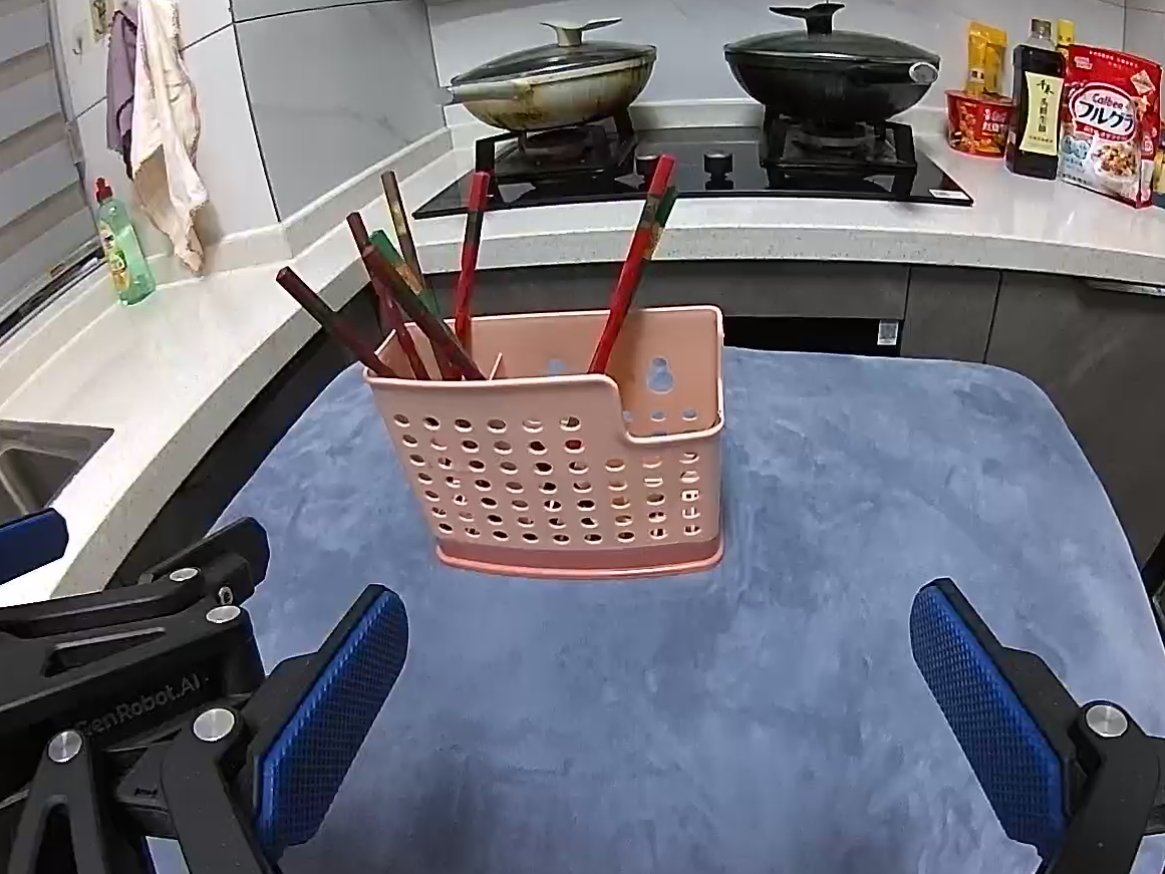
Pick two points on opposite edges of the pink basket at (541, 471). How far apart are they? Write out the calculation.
Physical span ≈ 15.7 cm
Opposite edges: (542, 314), (555, 576)
Apparent span = √((555 - 542)² + (576 - 314)²) = 262 px
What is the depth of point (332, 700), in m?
0.08
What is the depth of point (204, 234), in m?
0.72
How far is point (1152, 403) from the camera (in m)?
0.72
